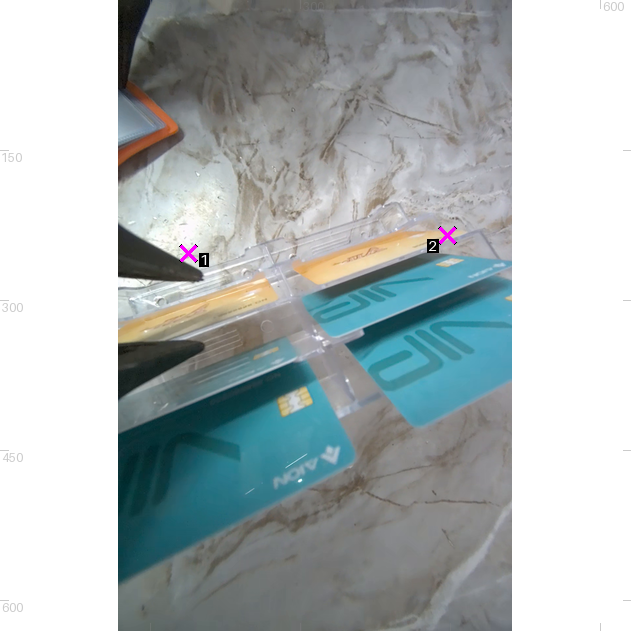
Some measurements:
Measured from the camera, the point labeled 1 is 0.17 m away.
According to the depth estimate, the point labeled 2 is 0.13 m from the camera.
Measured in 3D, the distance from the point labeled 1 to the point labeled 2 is 0.17 m.
